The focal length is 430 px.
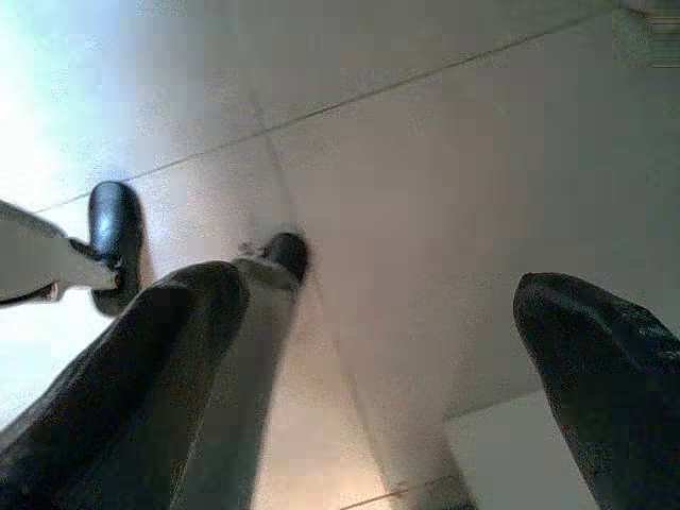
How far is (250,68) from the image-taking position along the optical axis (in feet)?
1.84

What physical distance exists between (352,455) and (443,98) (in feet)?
1.74

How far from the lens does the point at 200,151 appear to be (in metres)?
0.58

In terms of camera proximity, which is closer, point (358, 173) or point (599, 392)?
point (599, 392)

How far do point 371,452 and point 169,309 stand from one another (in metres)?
0.65

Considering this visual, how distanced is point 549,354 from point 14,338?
0.77 meters

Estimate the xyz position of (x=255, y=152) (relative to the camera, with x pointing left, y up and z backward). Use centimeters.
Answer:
(11.4, 13.1, -57.7)

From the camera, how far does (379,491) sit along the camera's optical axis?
2.163 feet

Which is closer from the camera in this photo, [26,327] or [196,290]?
[196,290]

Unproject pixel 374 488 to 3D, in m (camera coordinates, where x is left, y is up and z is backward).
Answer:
(-0.052, -0.366, -0.659)

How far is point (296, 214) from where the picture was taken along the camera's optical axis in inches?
23.41

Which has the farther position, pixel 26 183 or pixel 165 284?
pixel 26 183

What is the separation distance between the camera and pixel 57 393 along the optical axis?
2.31 inches

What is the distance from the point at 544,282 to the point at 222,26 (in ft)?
1.93

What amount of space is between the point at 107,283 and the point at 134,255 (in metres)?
0.06

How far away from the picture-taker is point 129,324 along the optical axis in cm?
6.9

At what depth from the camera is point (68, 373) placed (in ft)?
0.20

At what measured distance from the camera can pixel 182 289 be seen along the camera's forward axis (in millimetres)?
76

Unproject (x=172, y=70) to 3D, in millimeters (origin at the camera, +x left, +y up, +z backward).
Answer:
(220, 235, -563)

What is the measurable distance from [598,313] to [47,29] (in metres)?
0.72

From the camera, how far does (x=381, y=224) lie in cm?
59.3
